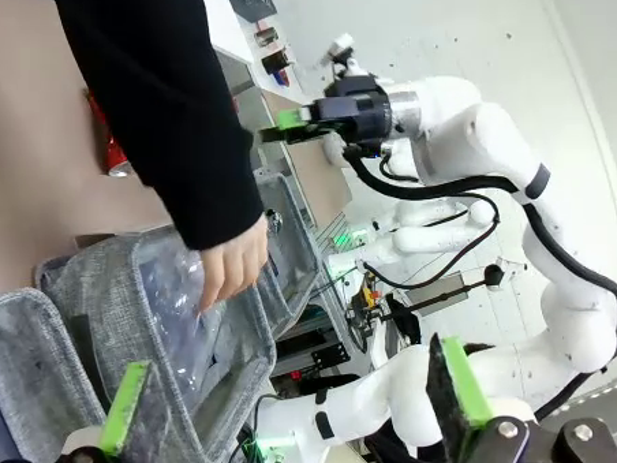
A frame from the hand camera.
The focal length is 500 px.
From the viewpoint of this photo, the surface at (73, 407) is 0.33 m away.
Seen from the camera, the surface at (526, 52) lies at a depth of 3.15 m.
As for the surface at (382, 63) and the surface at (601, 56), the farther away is the surface at (382, 63).
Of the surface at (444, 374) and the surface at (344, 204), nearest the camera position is the surface at (444, 374).
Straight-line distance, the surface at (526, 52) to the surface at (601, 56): 0.58 m.
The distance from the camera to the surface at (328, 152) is 2.61 m.
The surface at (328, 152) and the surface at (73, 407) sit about 2.36 m from each other.
